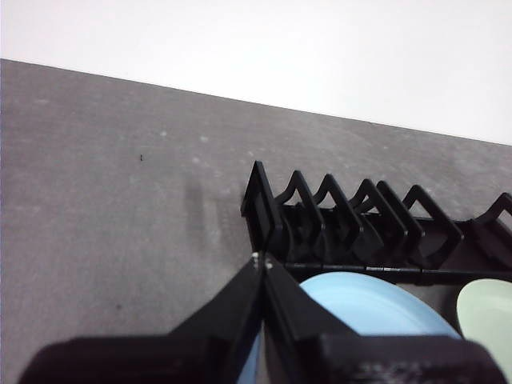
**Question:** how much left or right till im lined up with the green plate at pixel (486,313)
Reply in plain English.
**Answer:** Just about 266 millimeters to the right.

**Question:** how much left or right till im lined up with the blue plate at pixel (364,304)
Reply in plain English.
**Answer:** Just about 110 millimeters to the right.

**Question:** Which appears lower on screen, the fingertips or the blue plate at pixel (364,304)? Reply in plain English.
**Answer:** In the photo, the blue plate at pixel (364,304) appears lower than the fingertips.

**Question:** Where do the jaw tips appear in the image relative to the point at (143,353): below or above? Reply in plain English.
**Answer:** The jaw tips appear above the point at (143,353) in the image.

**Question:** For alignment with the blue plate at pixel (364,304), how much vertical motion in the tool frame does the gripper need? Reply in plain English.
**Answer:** Moving 179 millimeters down aligns it.

